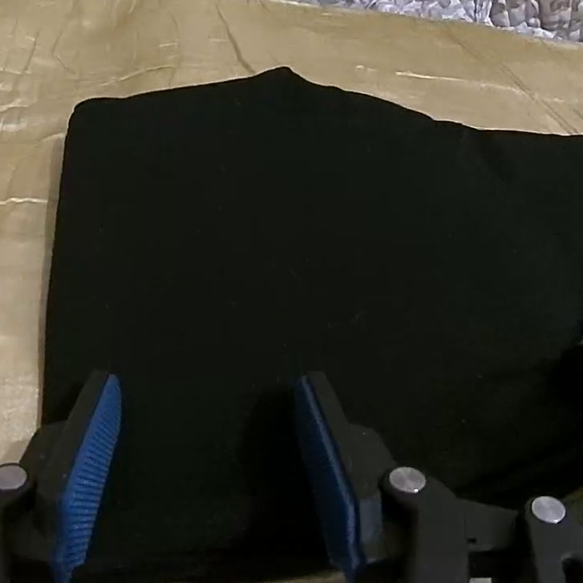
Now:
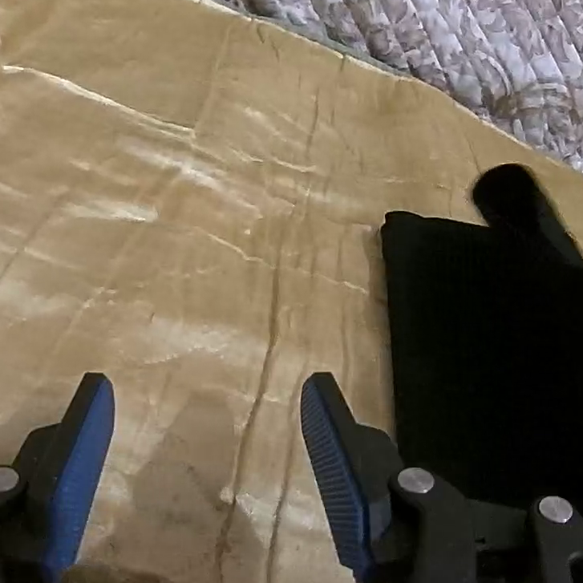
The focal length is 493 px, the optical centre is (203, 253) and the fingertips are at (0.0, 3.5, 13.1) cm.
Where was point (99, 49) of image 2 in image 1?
out of view
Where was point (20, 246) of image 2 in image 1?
out of view
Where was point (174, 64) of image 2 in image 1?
out of view
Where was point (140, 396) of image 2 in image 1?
out of view
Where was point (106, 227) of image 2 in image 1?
out of view
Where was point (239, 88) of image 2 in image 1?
out of view
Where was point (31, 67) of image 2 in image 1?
out of view
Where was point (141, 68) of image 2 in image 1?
out of view
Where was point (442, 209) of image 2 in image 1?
[155, 86]
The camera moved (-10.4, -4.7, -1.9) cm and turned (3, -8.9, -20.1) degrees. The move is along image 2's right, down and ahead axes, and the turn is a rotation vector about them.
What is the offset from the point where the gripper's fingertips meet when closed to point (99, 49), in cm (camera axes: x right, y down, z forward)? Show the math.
Match in image 1: out of view, so can't triangulate
Depth by eye: about 31.1 cm
Right of the camera: about -7.1 cm
Down from the camera: about -13.9 cm
Offset = (right, down, depth) - fingertips = (-7.1, -13.9, 31.1) - (0.0, 3.5, 13.1) = (-7.1, -17.4, 18.0) cm
Would the fingertips close on that exact spot? no
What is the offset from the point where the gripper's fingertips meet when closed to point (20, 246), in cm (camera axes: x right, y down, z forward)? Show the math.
Match in image 1: out of view, so can't triangulate
Depth by eye: about 17.9 cm
Right of the camera: about -7.0 cm
Down from the camera: about -0.3 cm
Offset = (right, down, depth) - fingertips = (-7.0, -0.3, 17.9) - (0.0, 3.5, 13.1) = (-7.0, -3.8, 4.8) cm
Would the fingertips close on that exact spot? no
